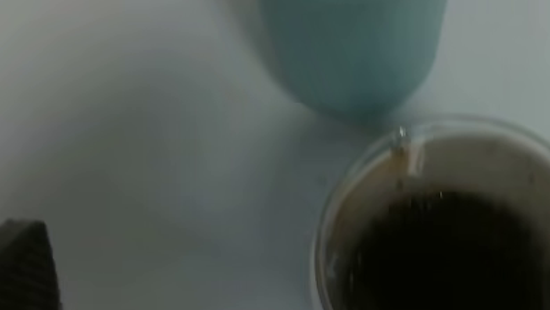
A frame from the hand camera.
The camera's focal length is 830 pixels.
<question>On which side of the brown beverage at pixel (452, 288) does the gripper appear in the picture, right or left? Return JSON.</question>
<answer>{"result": "left"}</answer>
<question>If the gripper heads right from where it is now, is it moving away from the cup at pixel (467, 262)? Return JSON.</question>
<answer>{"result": false}</answer>
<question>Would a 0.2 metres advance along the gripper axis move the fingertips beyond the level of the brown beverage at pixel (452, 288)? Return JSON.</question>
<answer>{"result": true}</answer>
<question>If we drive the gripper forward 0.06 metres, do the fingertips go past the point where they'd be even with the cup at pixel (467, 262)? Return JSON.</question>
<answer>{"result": false}</answer>
